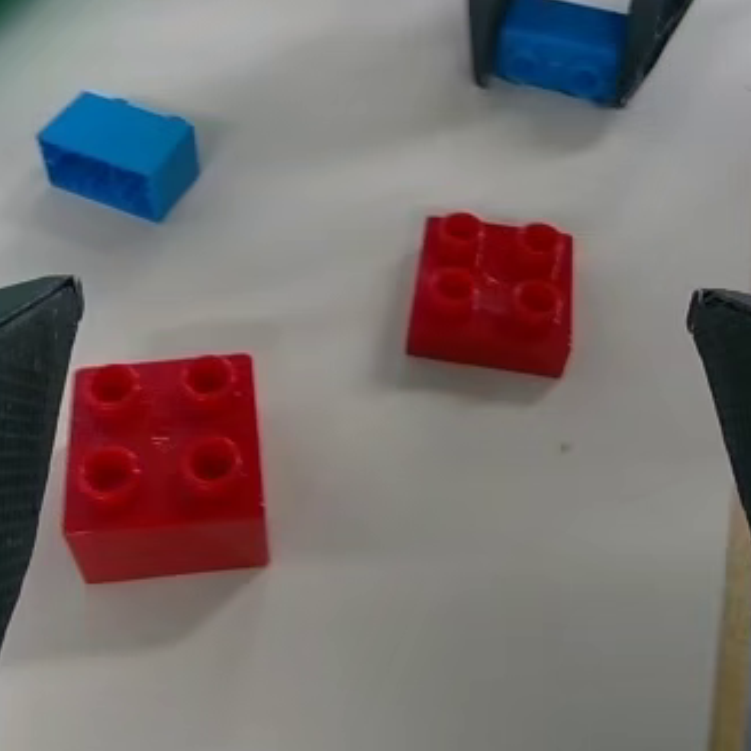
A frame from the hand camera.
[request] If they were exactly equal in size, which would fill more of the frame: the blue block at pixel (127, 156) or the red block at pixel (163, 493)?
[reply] The red block
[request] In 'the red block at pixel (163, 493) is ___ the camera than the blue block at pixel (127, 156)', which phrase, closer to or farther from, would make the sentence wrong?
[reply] Farther from
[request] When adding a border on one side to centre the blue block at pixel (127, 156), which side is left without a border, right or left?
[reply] Right
